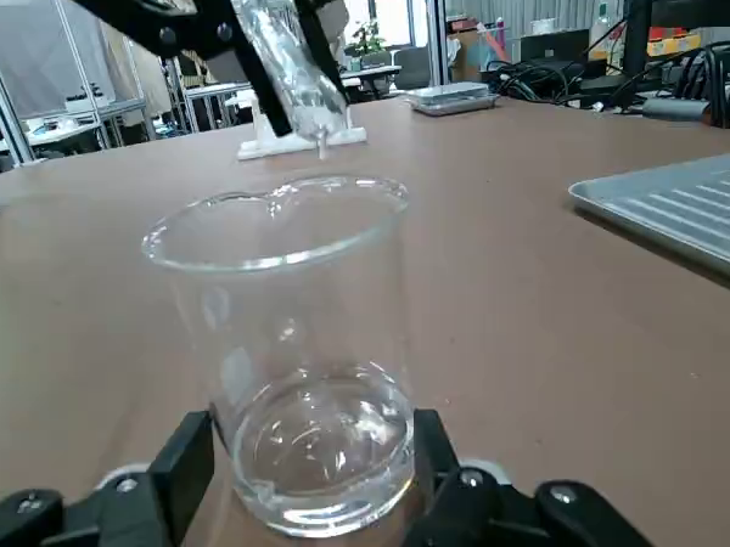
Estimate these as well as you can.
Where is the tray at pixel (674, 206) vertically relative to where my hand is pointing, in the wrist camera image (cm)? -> 7.0 up
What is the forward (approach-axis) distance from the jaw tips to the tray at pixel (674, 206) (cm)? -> 19.4
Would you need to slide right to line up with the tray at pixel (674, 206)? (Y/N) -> Y
